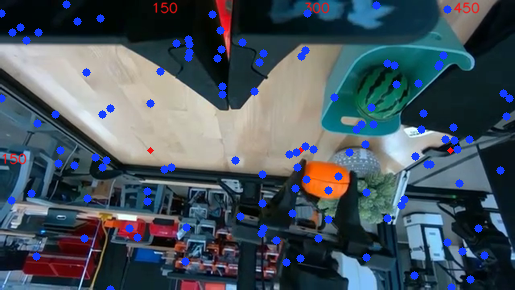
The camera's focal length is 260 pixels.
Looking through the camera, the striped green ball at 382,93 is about 11.0 inches away.
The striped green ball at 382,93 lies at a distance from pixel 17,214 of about 117.1 inches.
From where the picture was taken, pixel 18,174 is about 68.7 inches away.
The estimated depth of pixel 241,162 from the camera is 24.7 inches.
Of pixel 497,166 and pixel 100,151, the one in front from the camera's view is pixel 100,151.
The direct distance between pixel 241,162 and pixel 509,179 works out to 89.9 inches.
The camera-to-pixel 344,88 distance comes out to 13.5 inches.
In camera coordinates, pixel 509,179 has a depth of 74.7 inches.
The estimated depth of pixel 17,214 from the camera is 87.0 inches.
